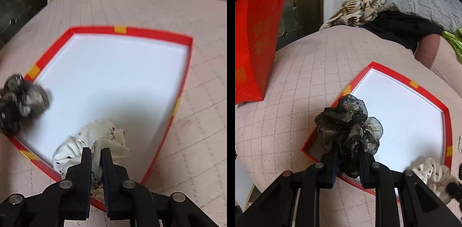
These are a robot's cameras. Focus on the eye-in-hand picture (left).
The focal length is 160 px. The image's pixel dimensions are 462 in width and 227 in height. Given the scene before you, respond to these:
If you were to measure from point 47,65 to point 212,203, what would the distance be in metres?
0.352

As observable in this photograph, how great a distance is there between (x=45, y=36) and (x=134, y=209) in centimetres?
48.0

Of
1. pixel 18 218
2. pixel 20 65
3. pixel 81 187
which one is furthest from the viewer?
pixel 20 65

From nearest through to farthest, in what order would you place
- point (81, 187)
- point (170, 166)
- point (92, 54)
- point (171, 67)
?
1. point (81, 187)
2. point (170, 166)
3. point (171, 67)
4. point (92, 54)

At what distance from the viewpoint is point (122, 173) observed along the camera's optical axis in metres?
0.089

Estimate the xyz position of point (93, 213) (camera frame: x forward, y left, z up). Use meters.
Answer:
(0.153, 0.019, -0.109)

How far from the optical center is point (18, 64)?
0.372 meters

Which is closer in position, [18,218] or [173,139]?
[18,218]

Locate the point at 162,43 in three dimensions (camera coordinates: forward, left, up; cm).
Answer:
(24.5, -8.5, 11.6)

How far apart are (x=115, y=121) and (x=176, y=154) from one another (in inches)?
3.27

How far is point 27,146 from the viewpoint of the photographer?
21.8 cm

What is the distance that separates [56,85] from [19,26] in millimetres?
900

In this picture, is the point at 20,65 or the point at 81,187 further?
the point at 20,65

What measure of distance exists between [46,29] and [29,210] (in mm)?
523

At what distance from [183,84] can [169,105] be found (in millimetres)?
31

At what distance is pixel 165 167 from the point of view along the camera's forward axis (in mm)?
164

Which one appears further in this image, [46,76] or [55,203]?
[46,76]

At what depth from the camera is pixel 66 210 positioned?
0.062 meters

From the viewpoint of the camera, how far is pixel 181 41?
225 millimetres

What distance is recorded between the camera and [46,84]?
0.274 metres

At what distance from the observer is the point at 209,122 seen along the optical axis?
6.86 inches

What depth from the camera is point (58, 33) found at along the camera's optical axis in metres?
0.387

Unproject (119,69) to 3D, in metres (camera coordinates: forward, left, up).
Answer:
(0.242, -0.010, 0.067)
